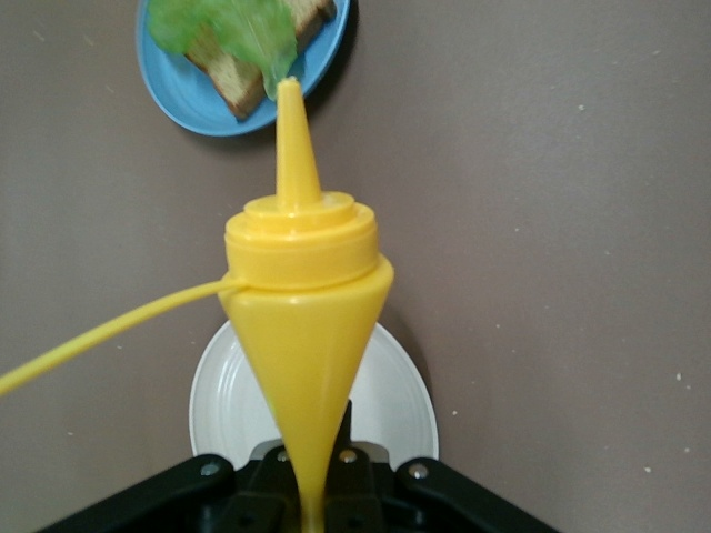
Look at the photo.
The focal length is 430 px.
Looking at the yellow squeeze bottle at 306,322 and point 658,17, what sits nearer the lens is the yellow squeeze bottle at 306,322.
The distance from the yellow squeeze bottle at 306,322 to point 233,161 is three hundred seventeen millimetres.
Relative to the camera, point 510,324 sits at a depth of two hundred eighty-five millimetres.
